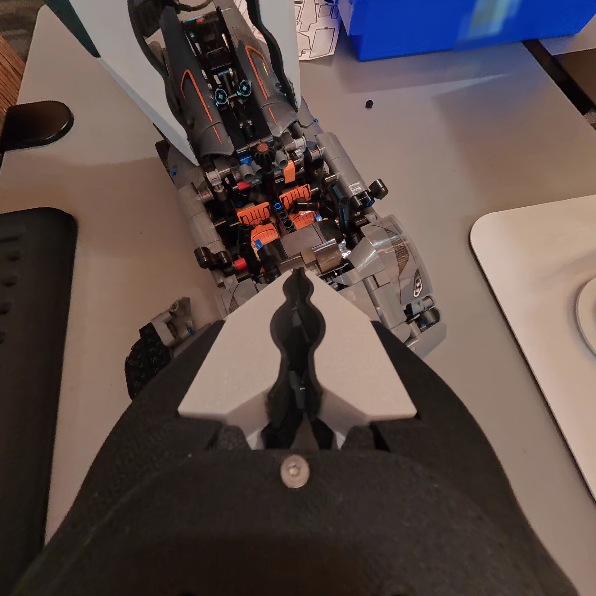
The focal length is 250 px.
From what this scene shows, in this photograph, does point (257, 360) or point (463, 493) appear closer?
point (463, 493)

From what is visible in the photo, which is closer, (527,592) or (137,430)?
(527,592)

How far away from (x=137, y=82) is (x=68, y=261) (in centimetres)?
15.7

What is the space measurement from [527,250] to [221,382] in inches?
9.94

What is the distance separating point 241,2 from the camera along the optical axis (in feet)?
1.053

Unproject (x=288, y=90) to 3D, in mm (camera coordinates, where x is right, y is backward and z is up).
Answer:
(-6, -155, 129)

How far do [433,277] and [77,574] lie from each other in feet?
0.732

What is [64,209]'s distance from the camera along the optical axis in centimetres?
22.8

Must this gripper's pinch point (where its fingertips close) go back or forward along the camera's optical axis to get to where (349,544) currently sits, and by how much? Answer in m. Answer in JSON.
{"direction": "back", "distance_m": 0.112}

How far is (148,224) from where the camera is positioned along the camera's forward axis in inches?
8.74

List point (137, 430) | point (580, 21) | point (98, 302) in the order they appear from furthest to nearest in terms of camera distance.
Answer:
point (580, 21), point (98, 302), point (137, 430)

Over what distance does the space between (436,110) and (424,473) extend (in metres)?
0.336

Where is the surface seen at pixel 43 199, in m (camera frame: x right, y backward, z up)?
(-0.237, -0.233, 0.092)

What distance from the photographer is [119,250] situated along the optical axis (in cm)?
21.4

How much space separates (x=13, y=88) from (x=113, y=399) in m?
0.601

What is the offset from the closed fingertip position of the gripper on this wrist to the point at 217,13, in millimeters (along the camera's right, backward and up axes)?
(-52, -7, 167)

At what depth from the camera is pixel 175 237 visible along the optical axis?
8.55 inches

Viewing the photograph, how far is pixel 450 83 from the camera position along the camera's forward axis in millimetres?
274

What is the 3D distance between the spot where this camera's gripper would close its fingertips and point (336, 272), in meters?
0.025

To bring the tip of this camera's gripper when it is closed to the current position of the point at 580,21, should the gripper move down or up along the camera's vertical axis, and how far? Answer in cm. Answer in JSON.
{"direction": "up", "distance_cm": 29.7}

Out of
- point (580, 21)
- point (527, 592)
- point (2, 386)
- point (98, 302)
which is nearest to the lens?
point (527, 592)

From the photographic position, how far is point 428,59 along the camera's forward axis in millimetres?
288

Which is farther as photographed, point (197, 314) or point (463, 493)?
point (197, 314)

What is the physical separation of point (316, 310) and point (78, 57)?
451 millimetres

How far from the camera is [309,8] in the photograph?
325 mm

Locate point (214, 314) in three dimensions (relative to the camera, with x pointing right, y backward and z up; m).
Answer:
(-0.064, -0.193, -0.013)

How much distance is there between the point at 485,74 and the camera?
27.8 centimetres
